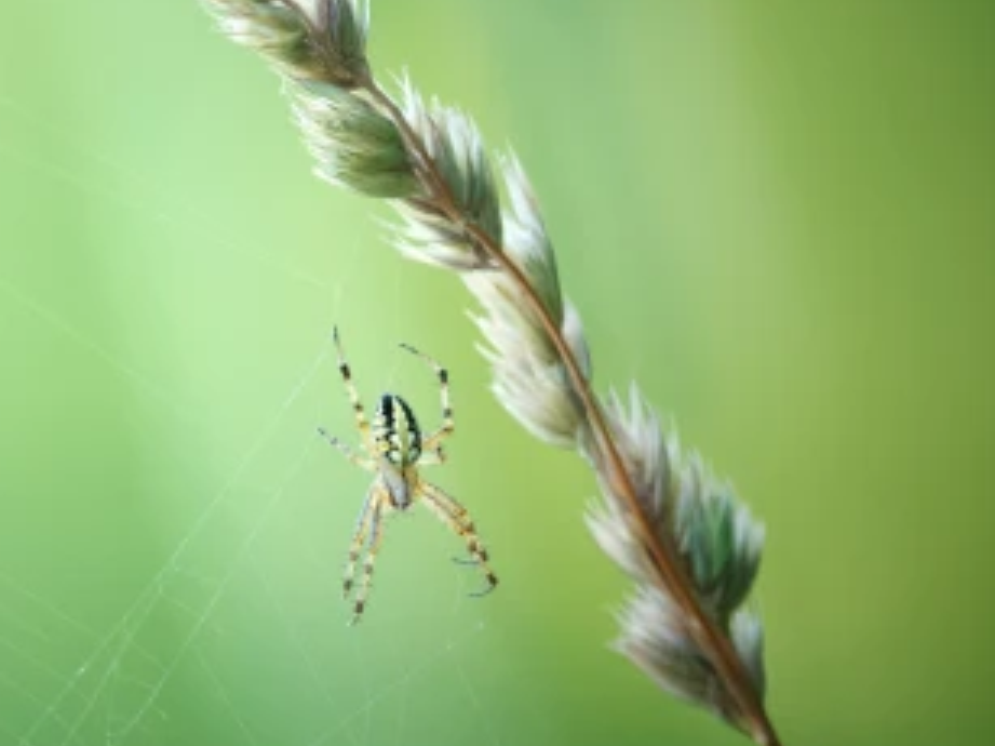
The real-world length of the spider at (x=400, y=478) comes to approximately 1.9 centimeters.
